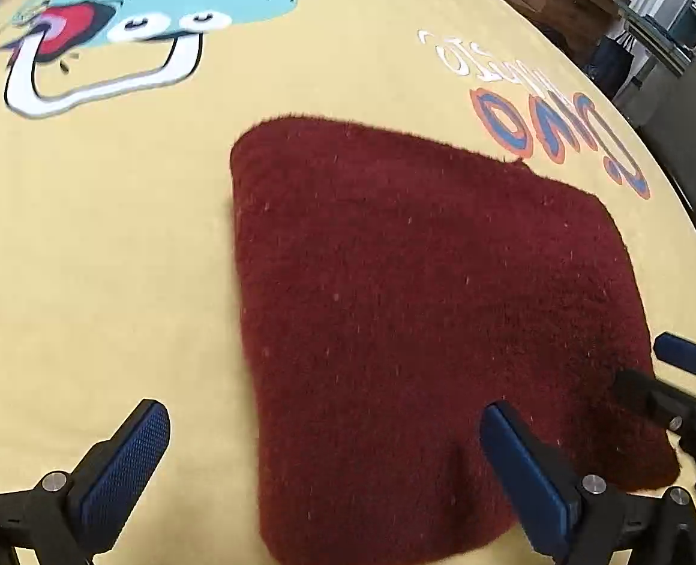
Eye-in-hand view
Relative to the camera, the spot at pixel 508,23 sits at a depth of 63.0 cm.
In camera coordinates, the dark red fuzzy garment at 416,323 has a depth of 15.2 cm.
In camera coordinates, the yellow dinosaur-print bedspread at 50,281 has a depth of 18.5 cm.
Seen from the camera, the spot at pixel 181,192 lies at a depth of 23.4 cm.
